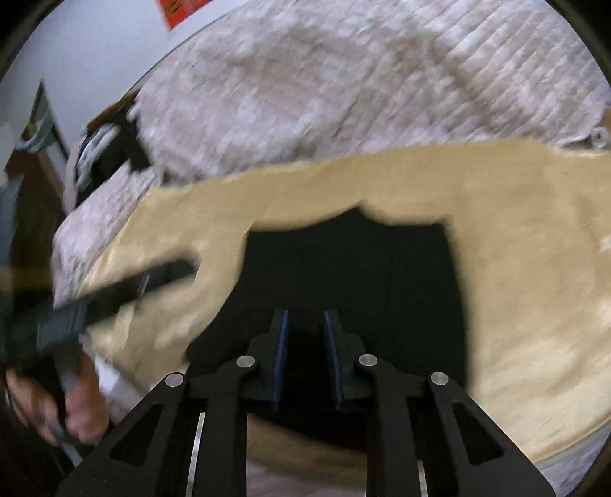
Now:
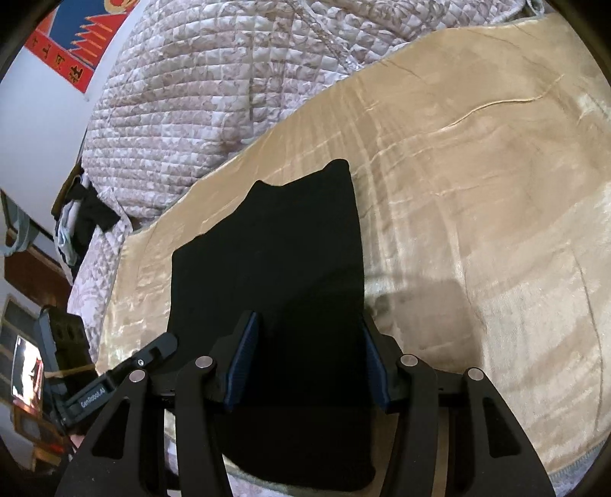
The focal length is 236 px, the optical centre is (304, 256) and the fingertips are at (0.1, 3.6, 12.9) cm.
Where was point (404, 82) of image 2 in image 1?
[488, 174]
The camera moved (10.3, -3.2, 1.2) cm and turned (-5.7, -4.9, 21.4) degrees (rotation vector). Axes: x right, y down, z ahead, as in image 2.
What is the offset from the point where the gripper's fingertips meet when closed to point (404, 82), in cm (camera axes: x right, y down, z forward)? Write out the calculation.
Same point in image 1: (488, 174)
Lens distortion: too large to triangulate
Depth by eye ~ 18.9 cm
Right of the camera ~ 11.1 cm
Down from the camera ~ -19.2 cm
From the fingertips = (right, down, depth) - fingertips = (11.1, -19.2, 18.9) - (0.1, 3.6, 12.9) = (11.0, -22.8, 6.0) cm
Would closing now pinch that exact spot? no
